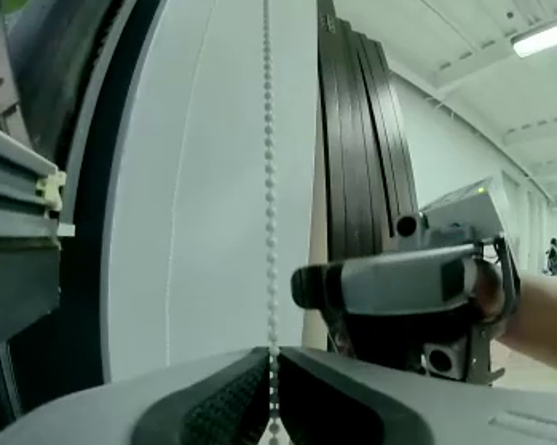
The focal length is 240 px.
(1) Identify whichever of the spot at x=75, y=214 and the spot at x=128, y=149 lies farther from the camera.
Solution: spot at x=128, y=149
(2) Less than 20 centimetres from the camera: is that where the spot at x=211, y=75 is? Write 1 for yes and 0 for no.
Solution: 0
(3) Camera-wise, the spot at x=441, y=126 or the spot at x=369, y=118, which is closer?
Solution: spot at x=369, y=118
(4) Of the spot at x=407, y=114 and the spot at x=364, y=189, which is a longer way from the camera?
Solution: spot at x=407, y=114
